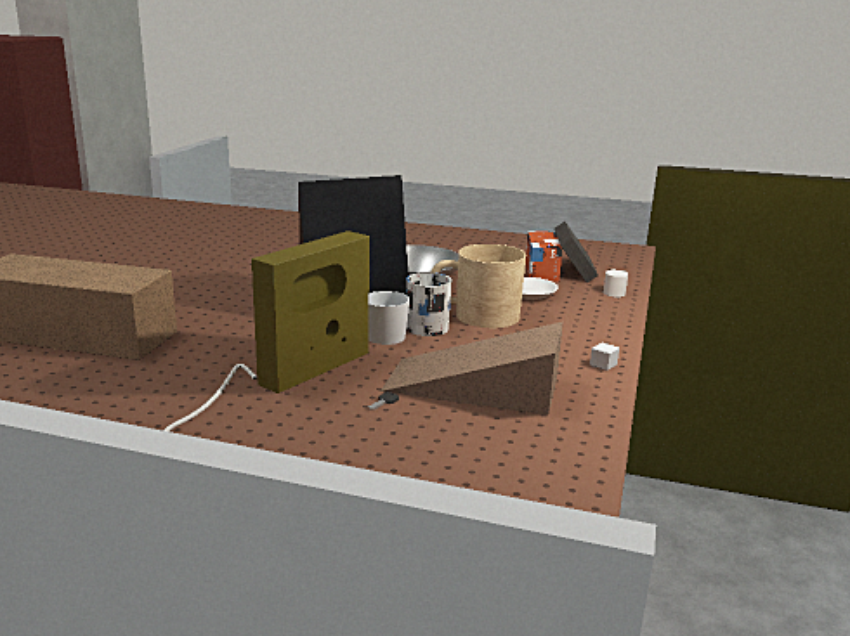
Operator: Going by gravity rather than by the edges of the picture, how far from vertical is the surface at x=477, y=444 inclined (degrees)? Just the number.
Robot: 90
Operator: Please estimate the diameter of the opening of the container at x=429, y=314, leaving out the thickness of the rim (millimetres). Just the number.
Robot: 52
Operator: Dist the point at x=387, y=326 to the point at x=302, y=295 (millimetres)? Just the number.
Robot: 141
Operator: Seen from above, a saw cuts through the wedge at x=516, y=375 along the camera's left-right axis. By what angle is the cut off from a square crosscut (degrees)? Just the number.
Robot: 77
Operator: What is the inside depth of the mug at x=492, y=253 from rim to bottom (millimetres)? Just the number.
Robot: 77
